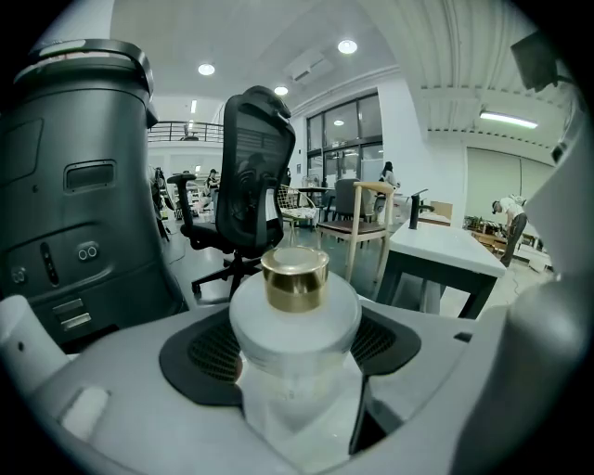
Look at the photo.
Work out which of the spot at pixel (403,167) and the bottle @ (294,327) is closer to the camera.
That would be the bottle @ (294,327).
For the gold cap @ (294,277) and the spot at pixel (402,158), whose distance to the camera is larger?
The spot at pixel (402,158).
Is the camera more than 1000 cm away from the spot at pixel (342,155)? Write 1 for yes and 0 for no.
0
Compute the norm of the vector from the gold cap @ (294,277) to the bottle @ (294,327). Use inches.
Best guess: 0.9 in.
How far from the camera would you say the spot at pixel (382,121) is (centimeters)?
It's about 307.0 cm away.
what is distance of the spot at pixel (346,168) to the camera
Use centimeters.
Somewhere near 465.5 cm.
